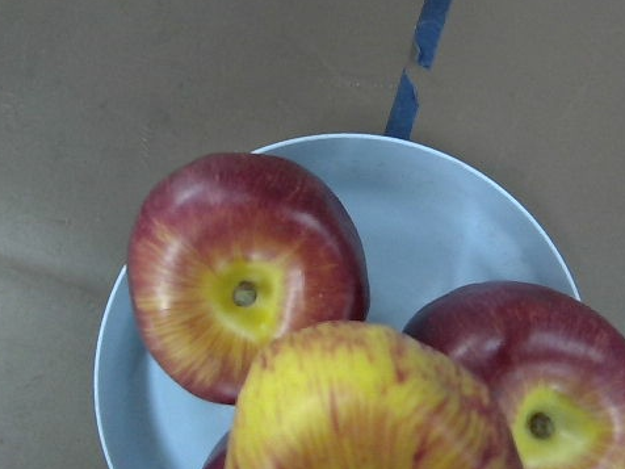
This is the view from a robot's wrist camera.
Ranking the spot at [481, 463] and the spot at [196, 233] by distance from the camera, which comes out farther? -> The spot at [196, 233].
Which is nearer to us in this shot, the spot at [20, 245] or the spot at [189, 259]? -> The spot at [189, 259].
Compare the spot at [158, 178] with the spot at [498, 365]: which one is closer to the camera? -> The spot at [498, 365].
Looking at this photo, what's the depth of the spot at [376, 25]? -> 9.3 inches.
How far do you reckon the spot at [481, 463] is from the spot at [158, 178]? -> 6.7 inches.
